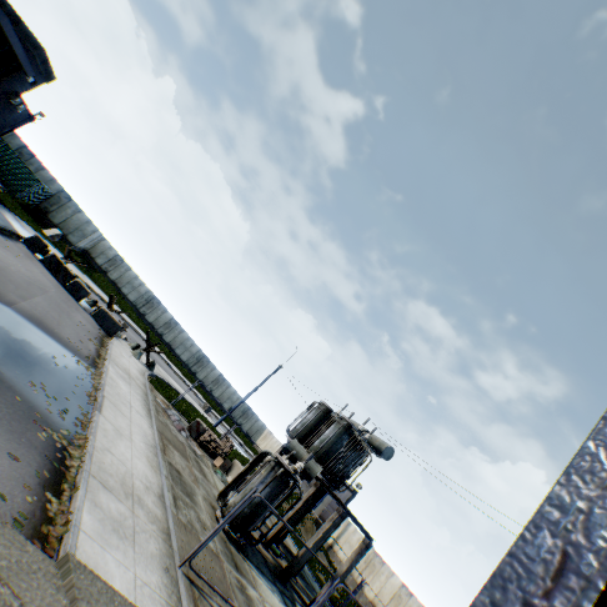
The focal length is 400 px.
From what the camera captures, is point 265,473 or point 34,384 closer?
point 34,384

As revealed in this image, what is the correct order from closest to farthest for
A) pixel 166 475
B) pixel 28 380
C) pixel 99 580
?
pixel 99 580
pixel 28 380
pixel 166 475

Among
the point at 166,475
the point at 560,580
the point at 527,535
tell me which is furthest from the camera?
the point at 166,475

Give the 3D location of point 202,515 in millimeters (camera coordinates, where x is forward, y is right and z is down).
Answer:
(13493, -3259, 6867)

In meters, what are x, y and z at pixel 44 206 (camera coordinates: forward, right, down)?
(39.25, -25.02, -9.45)

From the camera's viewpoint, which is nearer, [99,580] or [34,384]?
[99,580]

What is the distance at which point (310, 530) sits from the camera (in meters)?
34.1

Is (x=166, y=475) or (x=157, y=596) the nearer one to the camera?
(x=157, y=596)

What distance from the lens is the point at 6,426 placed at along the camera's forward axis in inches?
303

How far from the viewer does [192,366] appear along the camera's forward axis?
5852 centimetres

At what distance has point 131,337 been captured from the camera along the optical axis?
111ft

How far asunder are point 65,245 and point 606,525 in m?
44.2

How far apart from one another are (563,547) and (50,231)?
1570 inches

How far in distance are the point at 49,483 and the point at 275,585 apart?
10.7 meters

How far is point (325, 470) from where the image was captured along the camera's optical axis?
20054 millimetres

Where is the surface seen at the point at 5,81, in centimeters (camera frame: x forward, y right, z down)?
(2171, -1609, -1203)

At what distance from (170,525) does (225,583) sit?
7.09 ft

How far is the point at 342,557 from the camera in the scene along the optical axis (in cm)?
3793

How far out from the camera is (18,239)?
877 inches

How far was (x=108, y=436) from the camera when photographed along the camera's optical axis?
36.8 feet

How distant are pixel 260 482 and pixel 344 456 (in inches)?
262

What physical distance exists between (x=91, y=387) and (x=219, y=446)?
1081 centimetres

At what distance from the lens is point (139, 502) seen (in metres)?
9.77
